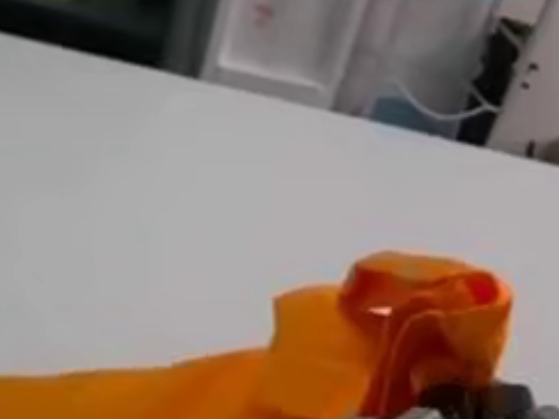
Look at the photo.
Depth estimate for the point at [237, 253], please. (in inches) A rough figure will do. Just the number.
19
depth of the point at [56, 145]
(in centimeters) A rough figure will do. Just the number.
52
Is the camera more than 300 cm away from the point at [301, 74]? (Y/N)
N
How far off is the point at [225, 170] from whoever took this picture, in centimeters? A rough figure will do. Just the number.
55
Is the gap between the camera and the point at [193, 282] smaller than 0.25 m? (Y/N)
N
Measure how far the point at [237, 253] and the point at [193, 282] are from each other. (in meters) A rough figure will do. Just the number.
0.04
